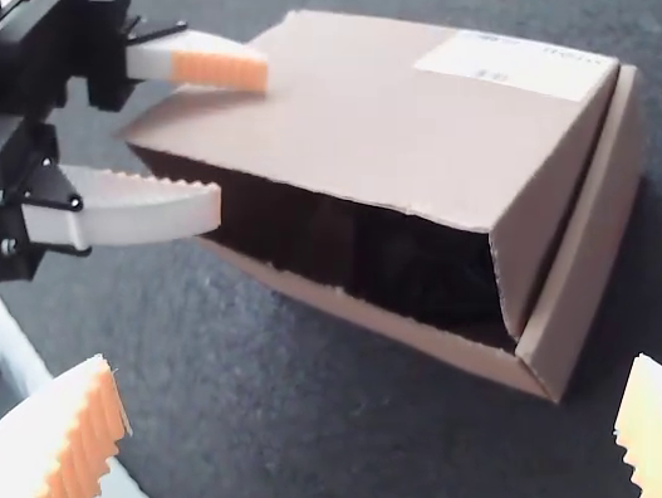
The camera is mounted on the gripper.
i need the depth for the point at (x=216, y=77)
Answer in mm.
Around 274 millimetres
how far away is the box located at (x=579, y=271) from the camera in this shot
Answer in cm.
Around 24.9 centimetres
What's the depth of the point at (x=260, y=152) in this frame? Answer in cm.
Around 24.0 centimetres
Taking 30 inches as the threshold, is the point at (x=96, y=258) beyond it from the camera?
No
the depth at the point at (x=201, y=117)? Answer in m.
Around 0.271 metres
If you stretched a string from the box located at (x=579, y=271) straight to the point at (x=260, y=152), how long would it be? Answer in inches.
Around 5.0 inches
